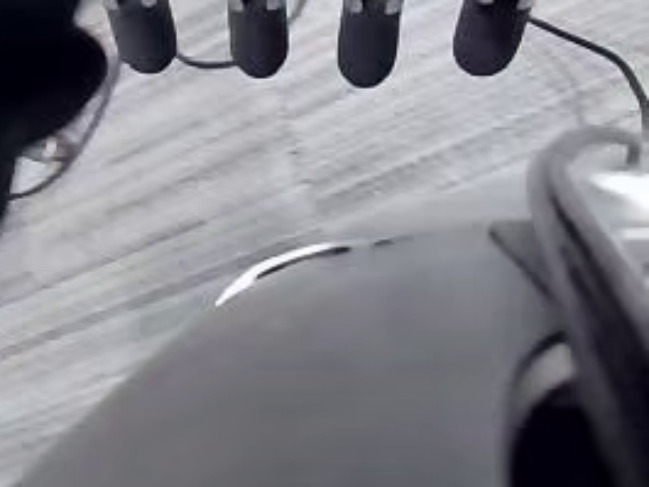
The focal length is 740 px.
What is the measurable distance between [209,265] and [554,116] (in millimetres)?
319

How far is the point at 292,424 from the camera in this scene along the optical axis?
10.5 cm

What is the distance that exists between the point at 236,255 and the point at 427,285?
21.65 inches

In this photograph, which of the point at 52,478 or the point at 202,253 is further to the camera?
the point at 202,253

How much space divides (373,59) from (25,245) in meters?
0.633

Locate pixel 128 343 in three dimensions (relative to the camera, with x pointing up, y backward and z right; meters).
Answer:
(-0.095, -0.701, -0.187)

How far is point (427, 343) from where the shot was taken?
4.67 inches

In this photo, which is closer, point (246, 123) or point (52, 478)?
point (52, 478)

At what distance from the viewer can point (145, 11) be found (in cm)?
15.8

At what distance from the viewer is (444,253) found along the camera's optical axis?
0.144 m

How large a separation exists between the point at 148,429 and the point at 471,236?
2.94 inches

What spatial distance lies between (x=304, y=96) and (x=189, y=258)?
0.602ft

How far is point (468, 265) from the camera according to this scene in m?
0.138

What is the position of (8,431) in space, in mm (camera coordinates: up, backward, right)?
(-190, -736, -318)

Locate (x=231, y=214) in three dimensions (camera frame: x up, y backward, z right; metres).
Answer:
(0.028, -0.676, -0.085)

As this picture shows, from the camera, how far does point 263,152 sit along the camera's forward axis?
0.669 m

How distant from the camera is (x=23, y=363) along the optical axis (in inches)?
28.89

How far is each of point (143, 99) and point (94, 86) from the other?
0.671 meters

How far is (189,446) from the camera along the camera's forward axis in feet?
0.342

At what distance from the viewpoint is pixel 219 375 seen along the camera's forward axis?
11.7 cm
